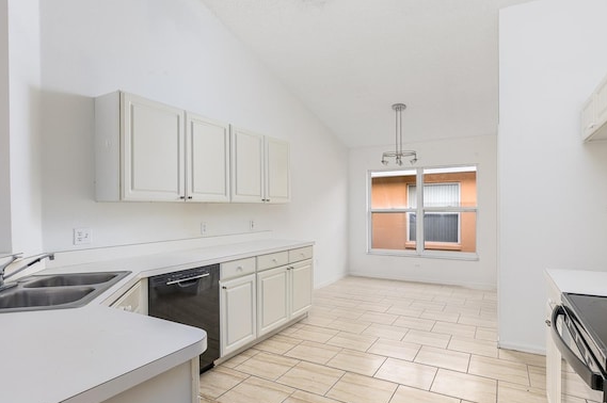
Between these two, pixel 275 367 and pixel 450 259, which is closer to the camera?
pixel 275 367

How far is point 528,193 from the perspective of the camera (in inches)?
121

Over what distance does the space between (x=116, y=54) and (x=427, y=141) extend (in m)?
4.81

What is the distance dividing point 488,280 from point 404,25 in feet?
13.5

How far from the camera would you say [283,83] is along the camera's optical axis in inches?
187

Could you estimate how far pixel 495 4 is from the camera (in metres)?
3.19

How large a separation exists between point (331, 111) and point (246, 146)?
7.35 ft

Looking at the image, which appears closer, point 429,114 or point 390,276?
point 429,114

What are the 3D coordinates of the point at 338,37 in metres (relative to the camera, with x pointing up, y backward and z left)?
(1.81, -3.83, -0.39)

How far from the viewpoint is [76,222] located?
95.7 inches

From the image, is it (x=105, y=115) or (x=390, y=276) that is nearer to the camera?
(x=105, y=115)

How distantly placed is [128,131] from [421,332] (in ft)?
10.9

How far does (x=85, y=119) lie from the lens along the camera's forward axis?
8.21 feet

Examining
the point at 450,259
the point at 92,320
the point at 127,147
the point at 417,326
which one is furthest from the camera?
the point at 450,259

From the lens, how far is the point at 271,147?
152 inches

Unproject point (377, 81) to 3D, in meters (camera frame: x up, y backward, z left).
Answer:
(1.55, -4.46, -0.95)

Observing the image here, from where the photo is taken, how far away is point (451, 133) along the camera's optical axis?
5.56 meters

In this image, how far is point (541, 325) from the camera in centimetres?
303

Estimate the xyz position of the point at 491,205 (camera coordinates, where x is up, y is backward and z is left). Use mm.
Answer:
(-62, -5451, -2981)

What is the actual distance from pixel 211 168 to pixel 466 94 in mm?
3407

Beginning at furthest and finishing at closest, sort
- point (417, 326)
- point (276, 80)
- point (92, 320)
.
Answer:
1. point (276, 80)
2. point (417, 326)
3. point (92, 320)

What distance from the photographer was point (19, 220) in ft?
6.48

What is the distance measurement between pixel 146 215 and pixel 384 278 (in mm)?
4553
